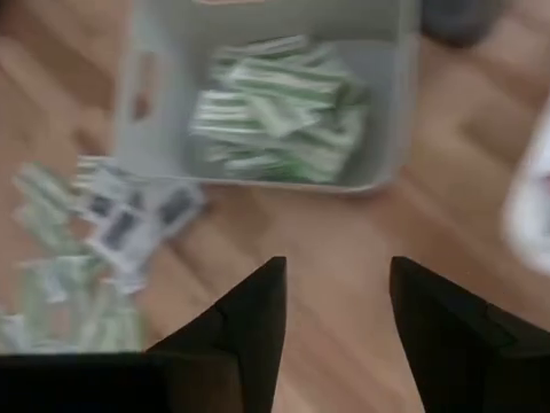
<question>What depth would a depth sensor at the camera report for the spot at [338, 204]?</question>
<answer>Depth: 28.4 centimetres.</answer>
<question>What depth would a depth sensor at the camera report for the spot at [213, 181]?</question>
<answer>Depth: 31.1 centimetres.</answer>
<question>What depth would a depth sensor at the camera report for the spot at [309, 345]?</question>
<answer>Depth: 28.3 centimetres.</answer>
